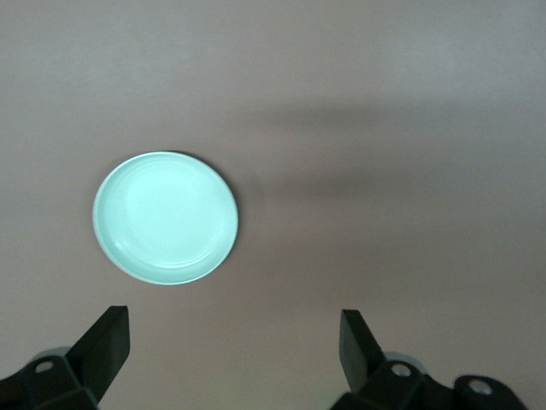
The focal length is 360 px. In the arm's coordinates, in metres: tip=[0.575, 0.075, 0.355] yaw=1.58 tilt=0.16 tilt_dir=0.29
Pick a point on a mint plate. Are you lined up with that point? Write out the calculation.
Mint plate: at (164, 216)
Going straight down, the gripper lands at: (238, 173)
Offset right in the picture: about -0.111 m
Offset up in the picture: about -0.060 m
Picture right, in the arm's axes = (cos(yaw), sin(yaw)) = (cos(1.58), sin(1.58)) = (-0.009, 1.000)
Picture up, in the arm's axes = (-sin(yaw), cos(yaw)) = (-1.000, -0.009)
Move = offset right * picture right + offset up * picture up = -0.111 * (-0.009, 1.000) + (-0.060) * (-1.000, -0.009) = (0.061, -0.110) m
Goal = tip + move = (0.575, 0.075) + (0.061, -0.110) = (0.636, -0.035) m
Distance to move = sqrt(0.061^2 + (-0.110)^2) = 0.126 m
Lined up (within 0.02 m)? 0.126 >= 0.02, so no
